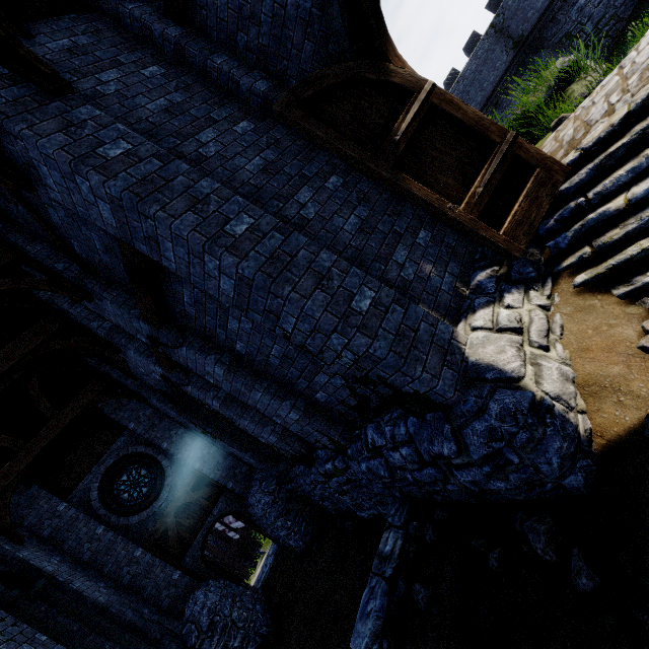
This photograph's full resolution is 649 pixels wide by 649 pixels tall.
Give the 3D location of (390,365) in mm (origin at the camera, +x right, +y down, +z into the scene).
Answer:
(654, 404, 3195)

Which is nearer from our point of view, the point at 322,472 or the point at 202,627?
the point at 322,472

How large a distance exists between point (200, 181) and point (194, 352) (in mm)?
2960

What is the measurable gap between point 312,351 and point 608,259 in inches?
137

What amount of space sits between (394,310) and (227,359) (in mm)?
3295

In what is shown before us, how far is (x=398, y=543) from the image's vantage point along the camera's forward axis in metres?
4.49

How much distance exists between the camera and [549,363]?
3188 millimetres

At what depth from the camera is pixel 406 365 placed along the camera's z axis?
3.12 metres

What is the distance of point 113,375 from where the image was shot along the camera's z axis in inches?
407

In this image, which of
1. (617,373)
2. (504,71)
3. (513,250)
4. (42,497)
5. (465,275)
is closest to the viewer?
(617,373)

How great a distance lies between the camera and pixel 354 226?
430 centimetres

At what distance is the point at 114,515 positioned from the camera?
11.2 metres

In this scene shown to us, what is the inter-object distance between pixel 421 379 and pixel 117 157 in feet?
12.3

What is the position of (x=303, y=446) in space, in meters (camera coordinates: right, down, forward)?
(-0.46, 2.73, 7.25)

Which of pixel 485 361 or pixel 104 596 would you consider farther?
pixel 104 596

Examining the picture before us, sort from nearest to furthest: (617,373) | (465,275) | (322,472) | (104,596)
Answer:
(617,373) < (465,275) < (322,472) < (104,596)

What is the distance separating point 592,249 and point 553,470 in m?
2.67

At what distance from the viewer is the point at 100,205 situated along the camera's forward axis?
11.1 ft

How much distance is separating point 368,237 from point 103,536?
43.3 feet

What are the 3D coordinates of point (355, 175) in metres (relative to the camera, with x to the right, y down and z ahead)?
(0.46, -2.22, 4.86)

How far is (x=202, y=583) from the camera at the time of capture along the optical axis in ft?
35.7

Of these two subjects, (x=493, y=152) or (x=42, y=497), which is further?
(x=42, y=497)

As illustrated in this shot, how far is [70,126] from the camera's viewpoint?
10.8ft
